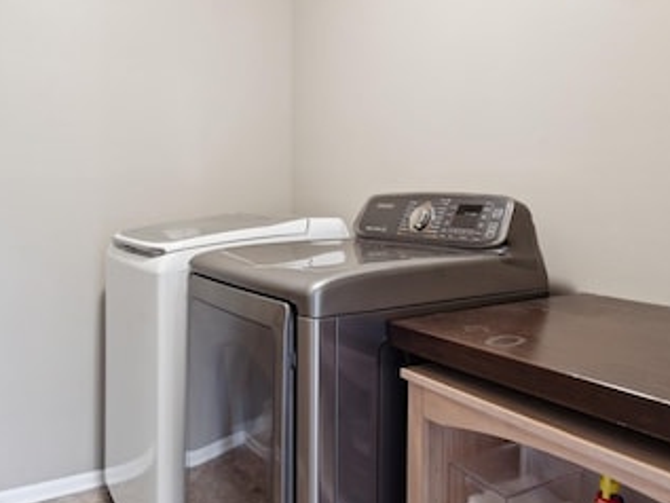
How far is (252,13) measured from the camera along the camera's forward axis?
8.71 feet

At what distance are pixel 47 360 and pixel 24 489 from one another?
0.46 metres

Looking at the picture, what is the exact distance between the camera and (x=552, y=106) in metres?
1.55

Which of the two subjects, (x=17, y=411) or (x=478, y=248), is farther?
(x=17, y=411)

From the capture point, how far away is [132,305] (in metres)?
1.94

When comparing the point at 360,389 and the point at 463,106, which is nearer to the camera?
the point at 360,389

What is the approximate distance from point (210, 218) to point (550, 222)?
1255mm

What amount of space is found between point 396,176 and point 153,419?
1.07 metres

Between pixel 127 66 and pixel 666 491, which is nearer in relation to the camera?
pixel 666 491

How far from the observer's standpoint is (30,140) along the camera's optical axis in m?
2.26

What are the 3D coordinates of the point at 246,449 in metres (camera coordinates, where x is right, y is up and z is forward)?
(-0.19, -0.42, 1.41)

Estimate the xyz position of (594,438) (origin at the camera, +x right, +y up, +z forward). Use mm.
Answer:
(351, -247, 848)

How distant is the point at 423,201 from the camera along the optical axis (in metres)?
1.71

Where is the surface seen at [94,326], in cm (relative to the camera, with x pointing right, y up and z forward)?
(-91, -27, 244)

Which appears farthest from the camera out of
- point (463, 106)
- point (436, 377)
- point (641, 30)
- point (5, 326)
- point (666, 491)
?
point (5, 326)

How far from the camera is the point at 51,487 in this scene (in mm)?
2440

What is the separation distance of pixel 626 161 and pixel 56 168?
1.94 meters

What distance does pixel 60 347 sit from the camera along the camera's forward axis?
2.40 meters

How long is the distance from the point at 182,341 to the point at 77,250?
0.85 m

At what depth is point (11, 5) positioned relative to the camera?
2181mm

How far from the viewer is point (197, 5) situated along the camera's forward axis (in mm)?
2521

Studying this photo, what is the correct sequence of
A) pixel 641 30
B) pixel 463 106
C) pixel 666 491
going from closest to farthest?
1. pixel 666 491
2. pixel 641 30
3. pixel 463 106

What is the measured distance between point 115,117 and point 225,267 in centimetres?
125
